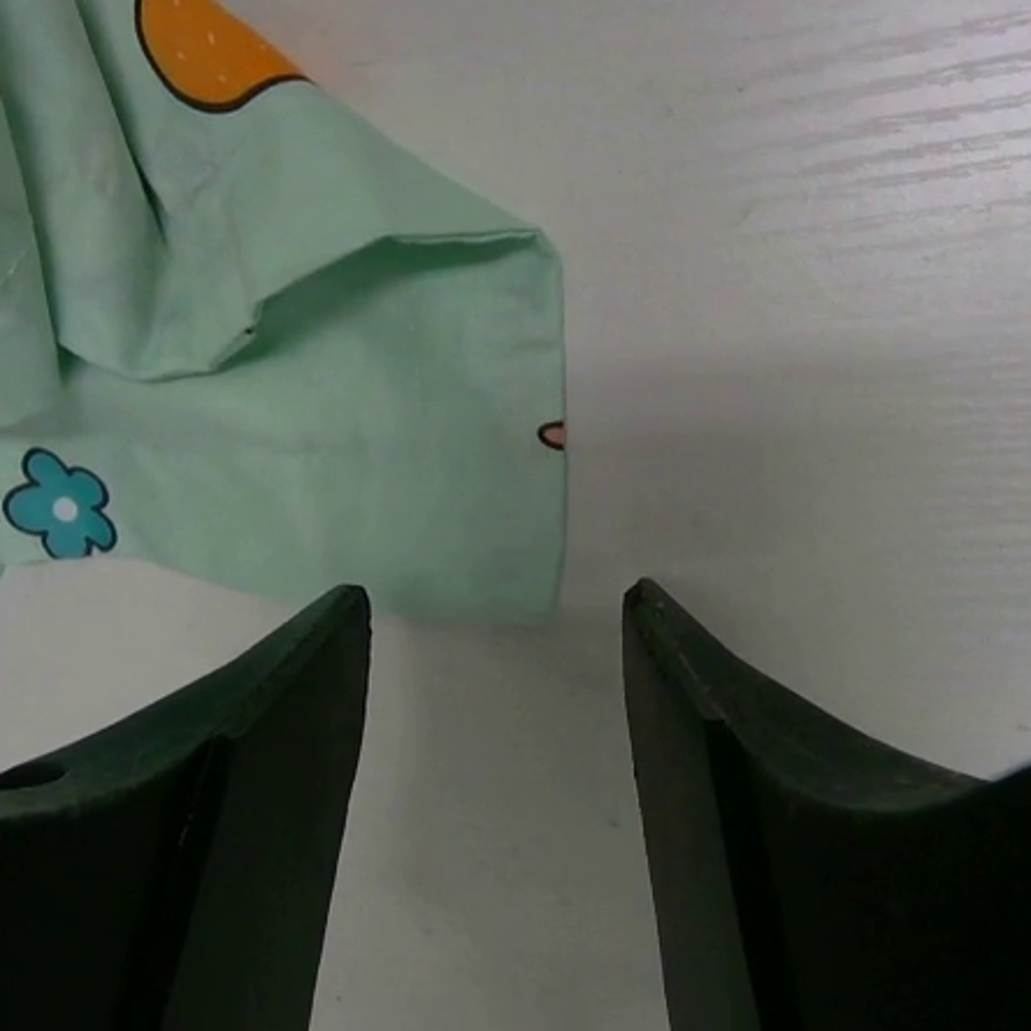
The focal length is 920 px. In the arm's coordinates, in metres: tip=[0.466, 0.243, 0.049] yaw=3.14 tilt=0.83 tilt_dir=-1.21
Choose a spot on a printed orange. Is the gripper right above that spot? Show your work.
Printed orange: pixel (205, 54)
Spot straight below the gripper: (525, 581)
Gap right in the image ≈ -0.047 m
Gap up in the image ≈ 0.089 m
Image right, in the arm's axes = (cos(yaw), sin(yaw)) = (cos(3.14), sin(3.14)) = (-1.000, 0.002)
Image up, in the arm's axes = (-sin(yaw), cos(yaw)) = (-0.002, -1.000)
Move = gap right × image right + gap up × image up = -0.047 × (-1.000, 0.002) + 0.089 × (-0.002, -1.000) = (0.047, -0.089) m
Goal = tip + move = (0.466, 0.243) + (0.047, -0.089) = (0.513, 0.154) m
Length of the move = √(0.047² + (-0.089)²) = 0.101 m
Lined up (within 0.02 m)? 0.101 ≥ 0.02, so no
